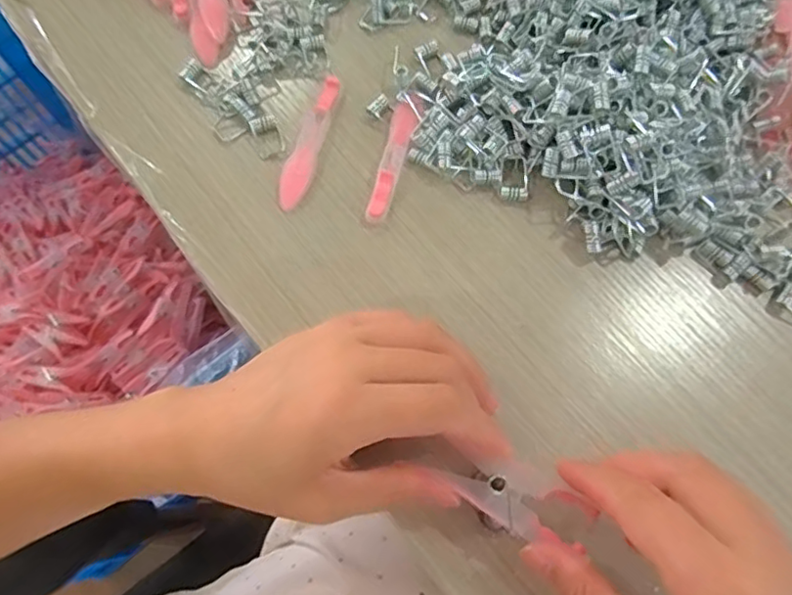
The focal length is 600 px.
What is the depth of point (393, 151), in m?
0.306
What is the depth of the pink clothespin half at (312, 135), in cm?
31.5
